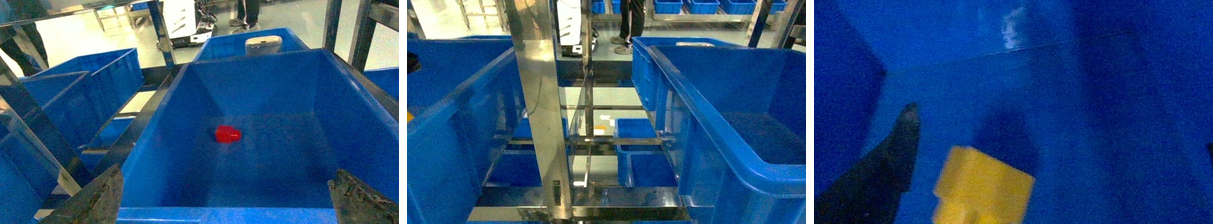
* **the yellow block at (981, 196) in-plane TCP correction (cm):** 4.1 to the left, then 13.2 down
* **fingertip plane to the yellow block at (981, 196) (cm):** 8.7
